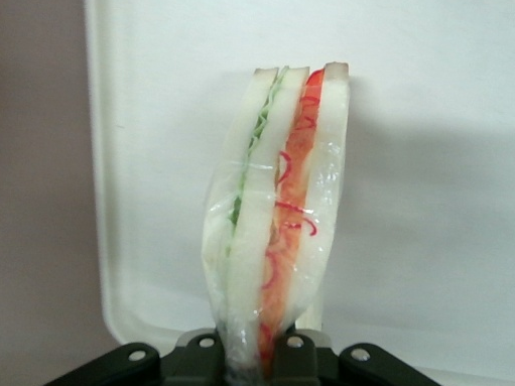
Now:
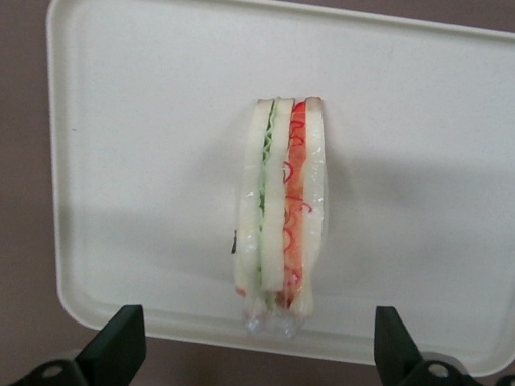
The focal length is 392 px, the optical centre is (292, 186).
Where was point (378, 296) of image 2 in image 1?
[486, 328]
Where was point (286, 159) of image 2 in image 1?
moved
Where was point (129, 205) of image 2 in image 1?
[186, 216]
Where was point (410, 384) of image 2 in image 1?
on the gripper
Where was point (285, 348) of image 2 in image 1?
hidden
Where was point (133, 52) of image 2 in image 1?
[192, 29]
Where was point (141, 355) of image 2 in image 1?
on the gripper
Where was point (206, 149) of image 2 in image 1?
hidden
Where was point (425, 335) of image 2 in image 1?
out of view
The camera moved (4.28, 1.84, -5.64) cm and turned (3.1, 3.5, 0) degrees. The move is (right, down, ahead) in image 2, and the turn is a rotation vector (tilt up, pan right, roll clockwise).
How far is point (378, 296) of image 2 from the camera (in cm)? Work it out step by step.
In image 1: (486, 328)
Lens distortion: small
Corrected for the turn = (486, 328) rotated by (-3.1, -3.5, 0) degrees = (461, 348)
Disparity in x = 461 - 378 = 83 px
Pixels from centre = 461 - 292 = 169 px
Depth = (focal length * move right - pixels from centre * move ahead) / disparity = (392 * 4.28 - 169 * (-5.64)) / 83 = (1677.76 - (-953.16)) / 83 = 2630.92 / 83 = 31.7 cm
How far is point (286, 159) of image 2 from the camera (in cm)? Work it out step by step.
In image 1: it moved, so can't triangulate
Estimated depth ≈ 22.1 cm
